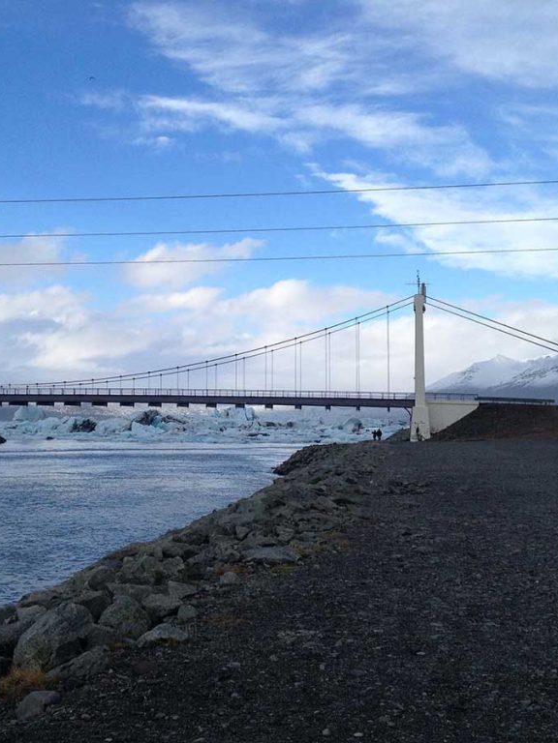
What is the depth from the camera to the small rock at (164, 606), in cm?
675.8
